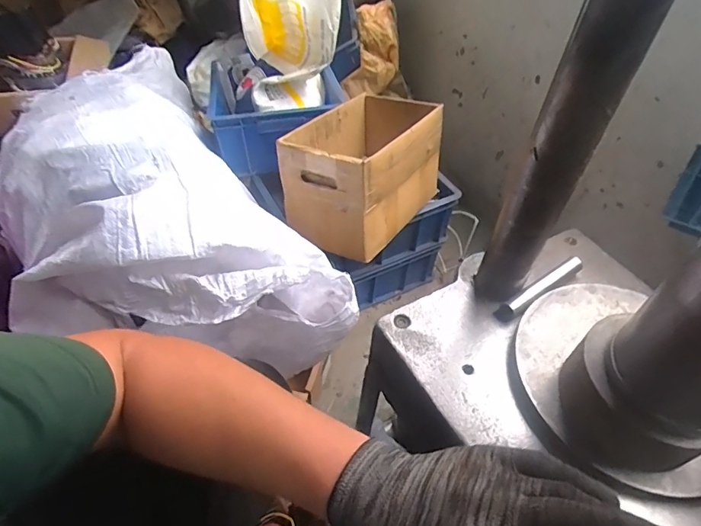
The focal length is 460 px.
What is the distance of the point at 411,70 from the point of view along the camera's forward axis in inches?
58.49

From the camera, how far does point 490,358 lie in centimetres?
56.7

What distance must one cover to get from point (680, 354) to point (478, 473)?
0.26m

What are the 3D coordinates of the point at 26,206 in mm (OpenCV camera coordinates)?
(-516, -90, 728)

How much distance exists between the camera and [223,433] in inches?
14.03

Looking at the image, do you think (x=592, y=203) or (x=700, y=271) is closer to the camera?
(x=700, y=271)

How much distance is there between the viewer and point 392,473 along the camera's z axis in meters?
0.30

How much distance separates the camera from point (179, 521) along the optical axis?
1.721 ft

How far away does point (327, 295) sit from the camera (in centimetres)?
65.8

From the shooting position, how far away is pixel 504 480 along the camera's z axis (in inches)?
10.34

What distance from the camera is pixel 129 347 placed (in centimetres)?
36.9

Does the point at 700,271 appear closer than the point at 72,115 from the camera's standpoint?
Yes

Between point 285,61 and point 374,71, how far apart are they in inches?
11.97

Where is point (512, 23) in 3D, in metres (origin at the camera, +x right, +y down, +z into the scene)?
(0.414, -0.613, 1.169)

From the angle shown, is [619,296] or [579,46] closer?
[579,46]

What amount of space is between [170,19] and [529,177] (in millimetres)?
1644

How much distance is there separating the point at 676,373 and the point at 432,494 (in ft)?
0.91

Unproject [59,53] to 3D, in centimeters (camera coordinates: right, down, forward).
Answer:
(-76.1, -54.7, 119.6)

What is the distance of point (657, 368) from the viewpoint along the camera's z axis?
41.7 cm

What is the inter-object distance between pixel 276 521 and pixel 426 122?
0.75 metres

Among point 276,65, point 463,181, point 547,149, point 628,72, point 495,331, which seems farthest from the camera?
point 463,181

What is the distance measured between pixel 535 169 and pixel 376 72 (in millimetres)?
871

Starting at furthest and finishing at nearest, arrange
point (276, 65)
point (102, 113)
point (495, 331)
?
point (276, 65) → point (102, 113) → point (495, 331)
